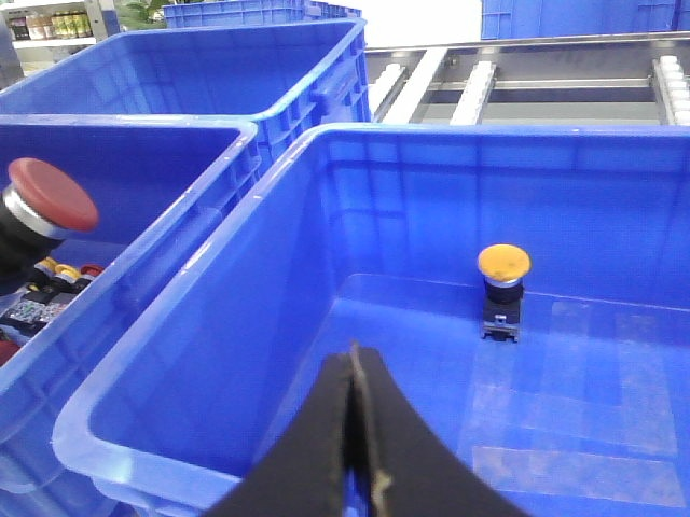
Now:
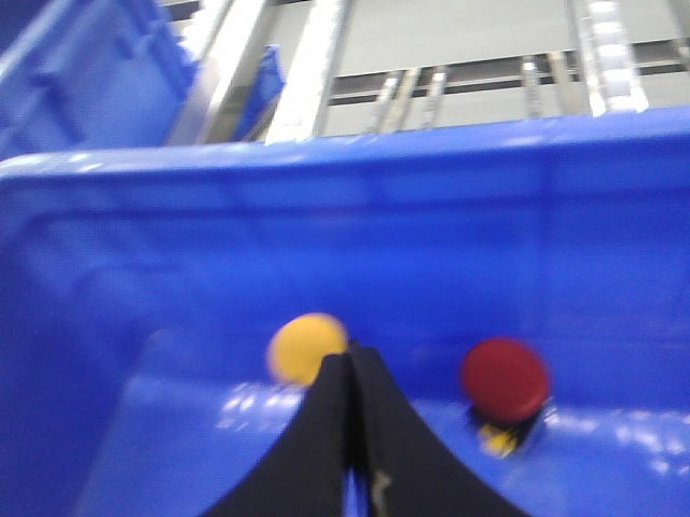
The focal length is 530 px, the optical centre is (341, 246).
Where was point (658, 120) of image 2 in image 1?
out of view
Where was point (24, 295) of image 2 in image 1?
[312, 207]
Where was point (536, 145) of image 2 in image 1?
[683, 136]
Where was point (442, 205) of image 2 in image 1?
[613, 174]
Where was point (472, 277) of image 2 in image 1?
[617, 239]
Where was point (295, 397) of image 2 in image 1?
[463, 323]
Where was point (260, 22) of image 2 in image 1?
[418, 107]
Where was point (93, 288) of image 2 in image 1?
[336, 223]
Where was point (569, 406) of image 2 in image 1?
[675, 347]
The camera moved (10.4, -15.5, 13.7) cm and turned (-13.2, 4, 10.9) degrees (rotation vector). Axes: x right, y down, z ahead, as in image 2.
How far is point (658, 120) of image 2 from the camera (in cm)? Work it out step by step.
Same point in image 1: out of view, so can't triangulate
Depth ≈ 19.6 cm
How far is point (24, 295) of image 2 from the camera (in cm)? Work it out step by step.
Same point in image 1: (312, 207)
Lens distortion: small
Corrected for the turn = (312, 207) rotated by (13.2, -4, -10.9) degrees = (253, 90)
Parallax in x = 253 - 24 = 229 px
Pixels from centre = 253 - 341 = -88 px
Depth = (focal length · move right - pixels from centre · move ahead) / parallax = (530 · 10.4 - (-88) · 13.7) / 229 = (5512 - (-1205.6)) / 229 = 6717.6 / 229 = 29.3 cm
